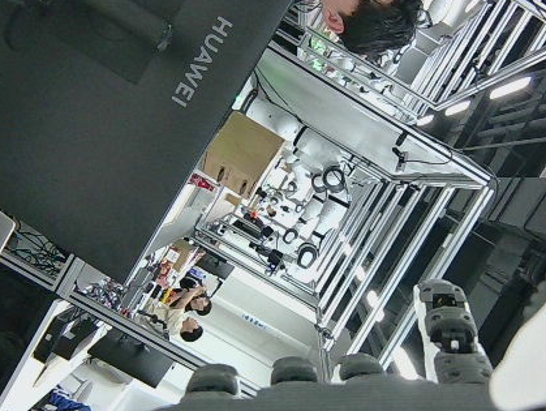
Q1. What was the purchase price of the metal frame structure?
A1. The price of the metal frame structure cannot be determined from the photo.

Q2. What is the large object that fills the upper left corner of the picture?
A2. The back of a monitor

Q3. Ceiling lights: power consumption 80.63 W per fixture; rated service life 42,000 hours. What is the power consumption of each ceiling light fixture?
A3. Each ceiling light fixture consumes 80.63 W.

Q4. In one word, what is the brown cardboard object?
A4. Box

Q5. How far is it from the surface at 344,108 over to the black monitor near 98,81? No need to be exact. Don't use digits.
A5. one hundred seventy-seven centimetres

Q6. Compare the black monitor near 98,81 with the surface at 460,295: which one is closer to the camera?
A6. the surface at 460,295

